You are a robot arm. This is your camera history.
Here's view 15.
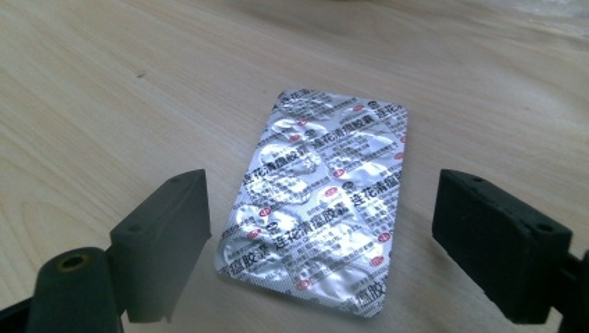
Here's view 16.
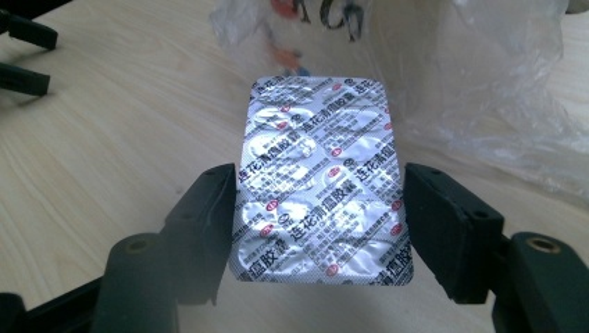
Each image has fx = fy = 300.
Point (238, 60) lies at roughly 209 millimetres from the camera.
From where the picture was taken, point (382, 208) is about 88 millimetres away.
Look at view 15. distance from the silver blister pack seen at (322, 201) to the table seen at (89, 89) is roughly 147 millimetres
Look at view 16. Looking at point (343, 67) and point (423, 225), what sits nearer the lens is point (423, 225).
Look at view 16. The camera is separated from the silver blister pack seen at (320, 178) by 92 millimetres.
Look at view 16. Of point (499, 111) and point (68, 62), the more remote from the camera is point (68, 62).
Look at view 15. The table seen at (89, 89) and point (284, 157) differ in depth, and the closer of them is point (284, 157).
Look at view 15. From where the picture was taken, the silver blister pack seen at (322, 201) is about 109 millimetres away.
